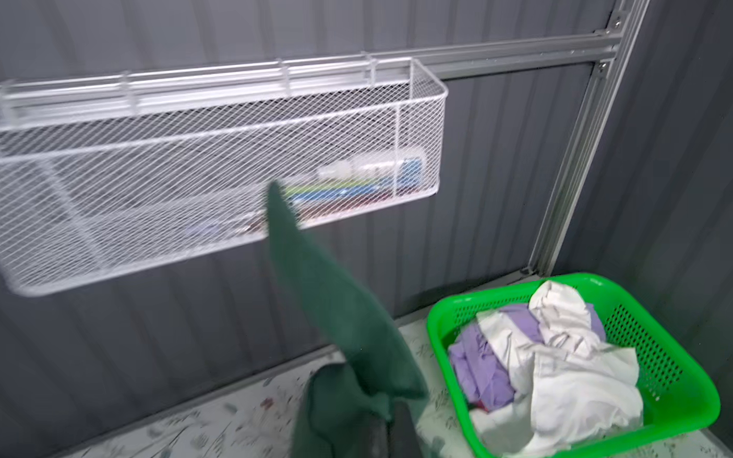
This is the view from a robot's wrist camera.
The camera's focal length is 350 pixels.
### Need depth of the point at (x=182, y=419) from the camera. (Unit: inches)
22

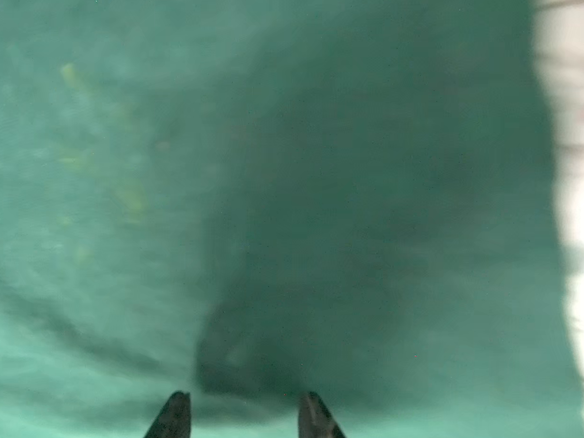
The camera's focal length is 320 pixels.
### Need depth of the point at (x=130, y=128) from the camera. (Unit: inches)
3

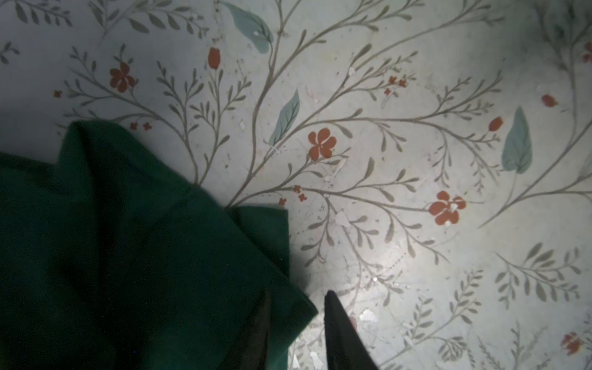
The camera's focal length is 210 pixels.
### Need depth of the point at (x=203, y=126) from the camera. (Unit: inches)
4

